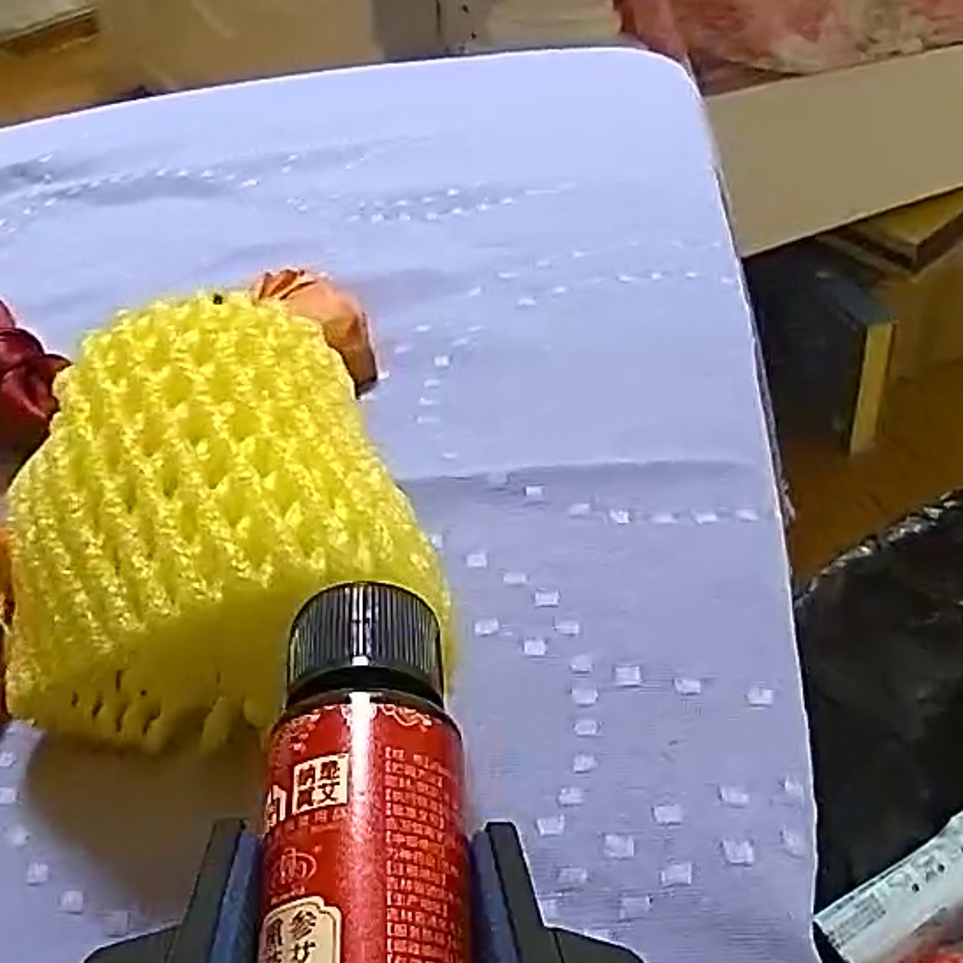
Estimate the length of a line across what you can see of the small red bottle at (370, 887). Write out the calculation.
Physical span ≈ 2.2 cm
Opposite edges: (257, 887), (474, 887)
Span in the image = 474 − 257 = 217 px
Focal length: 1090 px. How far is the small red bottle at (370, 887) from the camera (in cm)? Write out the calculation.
Distance from the camera = focal length × physical span / span in the image = 1090 × 2.2 / 217 = 11.1 cm
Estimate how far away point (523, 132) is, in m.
0.32
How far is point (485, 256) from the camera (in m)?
0.27
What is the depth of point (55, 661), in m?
0.16
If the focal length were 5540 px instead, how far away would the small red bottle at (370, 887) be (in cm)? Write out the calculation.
Distance from the camera = focal length × physical span / span in the image = 5540 × 2.2 / 217 = 56.2 cm
